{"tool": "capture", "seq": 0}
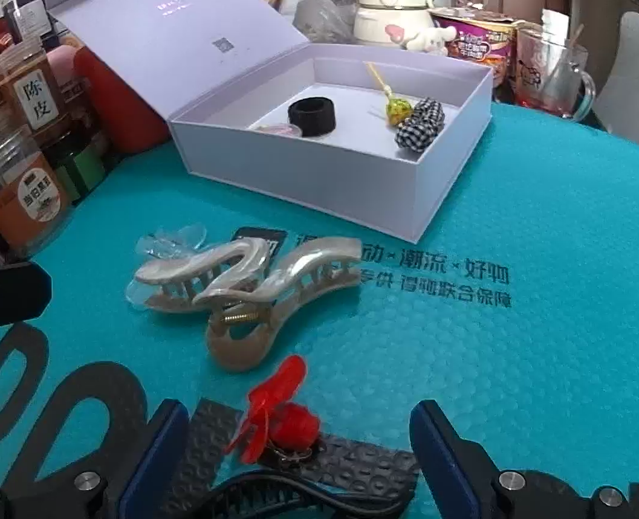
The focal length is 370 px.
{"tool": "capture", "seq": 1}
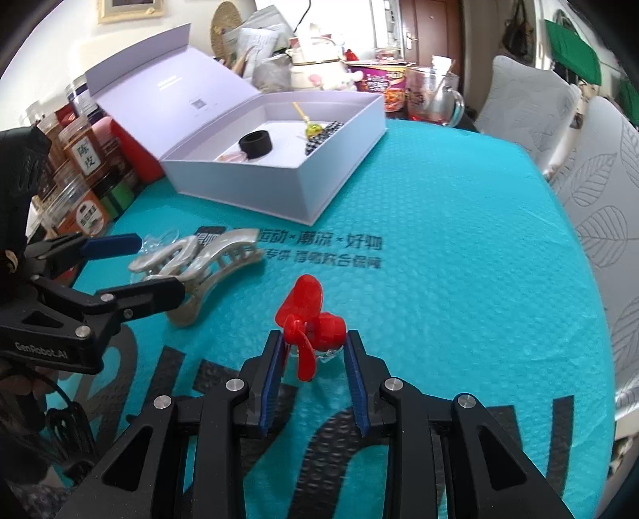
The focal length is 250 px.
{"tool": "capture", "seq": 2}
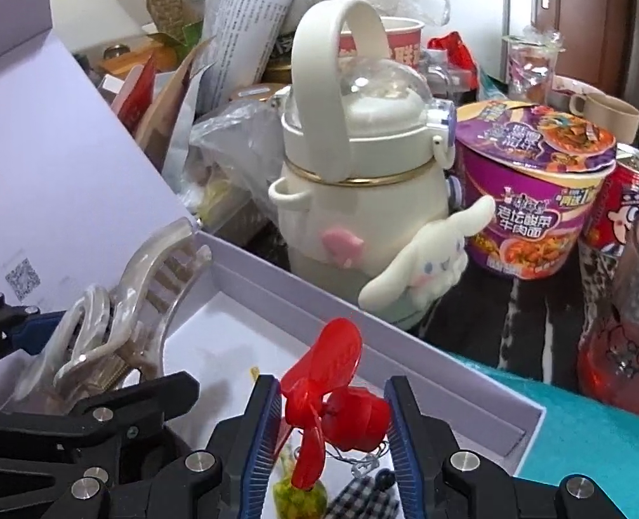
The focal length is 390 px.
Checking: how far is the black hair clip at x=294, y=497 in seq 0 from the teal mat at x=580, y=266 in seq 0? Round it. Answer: 22 cm
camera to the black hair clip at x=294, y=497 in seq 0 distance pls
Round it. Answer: 12 cm
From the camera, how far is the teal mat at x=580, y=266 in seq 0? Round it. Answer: 20 cm
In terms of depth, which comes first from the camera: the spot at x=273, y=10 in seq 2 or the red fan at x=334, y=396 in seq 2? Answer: the red fan at x=334, y=396 in seq 2
